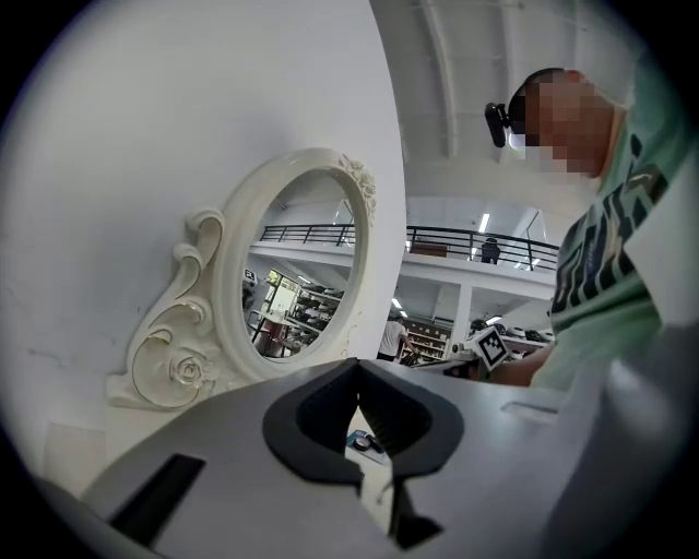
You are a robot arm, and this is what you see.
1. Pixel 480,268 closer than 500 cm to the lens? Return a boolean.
True
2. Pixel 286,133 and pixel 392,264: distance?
101.9 cm
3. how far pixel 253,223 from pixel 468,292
I get 345.1 cm.
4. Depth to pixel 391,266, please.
Roughly 114.6 cm.
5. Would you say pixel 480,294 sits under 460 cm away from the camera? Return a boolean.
True
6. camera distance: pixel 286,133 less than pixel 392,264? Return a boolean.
True
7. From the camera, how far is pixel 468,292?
Estimated at 275.1 cm.
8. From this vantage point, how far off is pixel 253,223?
The camera is 24.7 cm from pixel 253,223.
